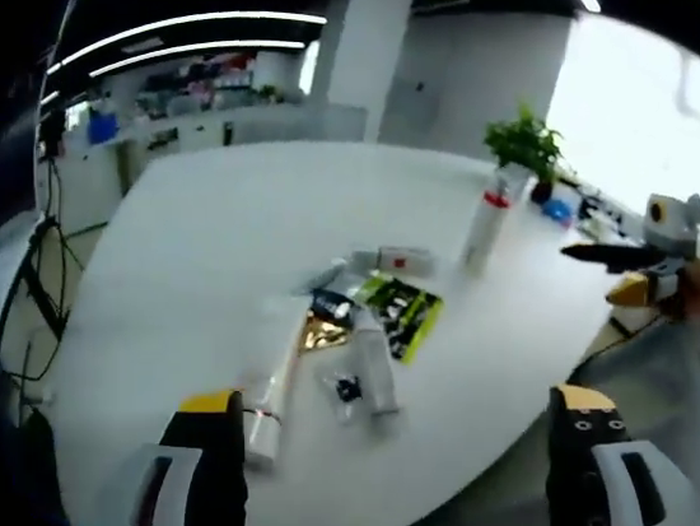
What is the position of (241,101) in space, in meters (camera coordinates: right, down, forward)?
(-1.813, -2.551, 3.495)

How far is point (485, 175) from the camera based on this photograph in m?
1.113

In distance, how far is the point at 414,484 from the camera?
0.507 ft

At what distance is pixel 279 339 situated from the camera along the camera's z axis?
0.776 ft

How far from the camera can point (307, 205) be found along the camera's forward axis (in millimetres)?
530

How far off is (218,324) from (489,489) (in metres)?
0.315

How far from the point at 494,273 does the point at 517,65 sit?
2.570 meters

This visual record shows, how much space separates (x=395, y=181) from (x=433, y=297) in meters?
0.488

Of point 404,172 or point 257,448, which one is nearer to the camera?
point 257,448

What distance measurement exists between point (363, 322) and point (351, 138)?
1.955m

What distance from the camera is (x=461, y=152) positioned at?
251.7 cm

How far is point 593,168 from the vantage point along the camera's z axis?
1.406 m

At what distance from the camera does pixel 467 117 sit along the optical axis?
230.9 centimetres

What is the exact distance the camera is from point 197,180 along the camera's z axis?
0.610m

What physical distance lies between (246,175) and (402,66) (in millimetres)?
3184

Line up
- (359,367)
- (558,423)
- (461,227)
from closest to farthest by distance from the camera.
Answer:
(558,423), (359,367), (461,227)

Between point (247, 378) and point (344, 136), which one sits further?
point (344, 136)

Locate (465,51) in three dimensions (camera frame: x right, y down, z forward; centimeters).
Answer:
(110.7, -228.4, 202.2)

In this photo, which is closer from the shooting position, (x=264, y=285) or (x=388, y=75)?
(x=264, y=285)

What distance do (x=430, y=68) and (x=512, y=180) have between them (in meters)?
2.504

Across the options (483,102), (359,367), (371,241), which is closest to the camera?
(359,367)

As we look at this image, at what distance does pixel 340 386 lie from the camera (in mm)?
227

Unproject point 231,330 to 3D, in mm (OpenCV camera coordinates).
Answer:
(-130, 70, 264)
